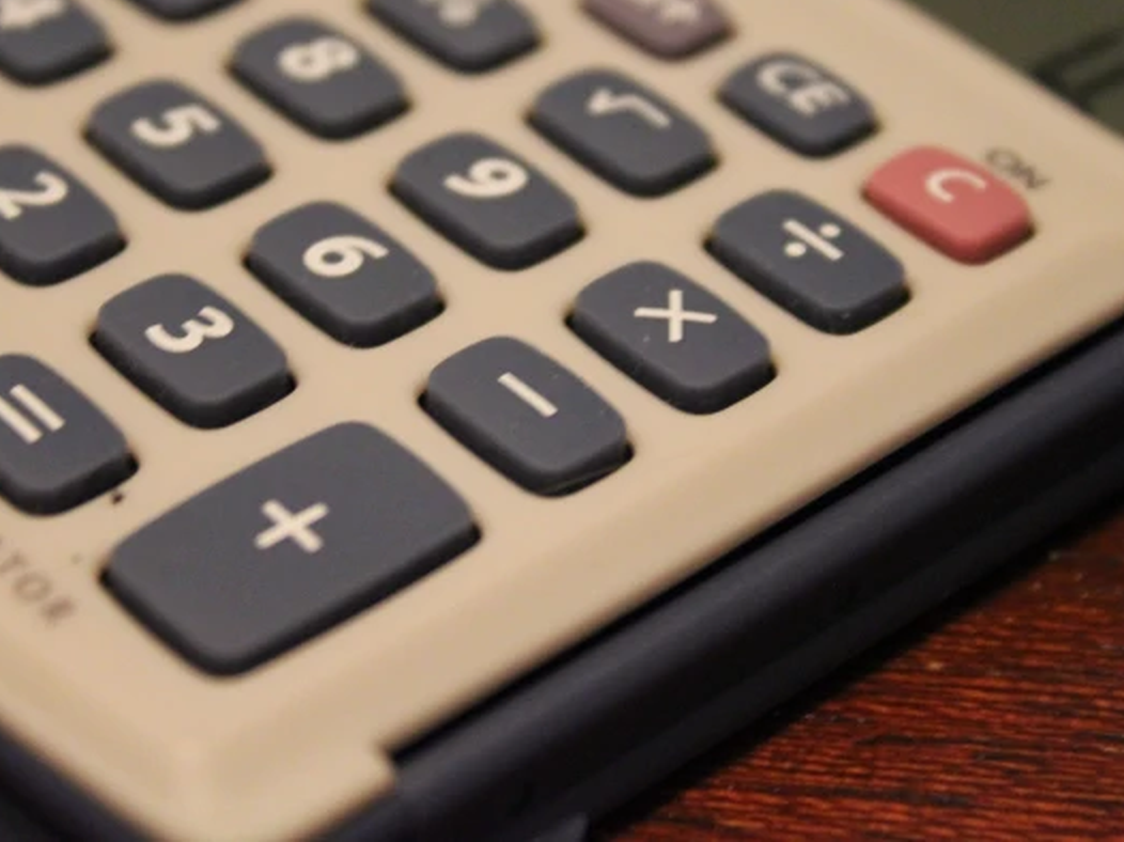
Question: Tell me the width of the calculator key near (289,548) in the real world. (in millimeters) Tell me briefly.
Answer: It measures about 10 millimetres.

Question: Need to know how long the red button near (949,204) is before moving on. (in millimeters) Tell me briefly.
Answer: It's 10 millimetres long.

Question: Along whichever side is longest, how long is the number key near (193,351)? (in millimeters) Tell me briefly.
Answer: I'd say 12 millimetres.

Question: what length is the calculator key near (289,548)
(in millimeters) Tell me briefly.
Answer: It's about 19 millimetres long.

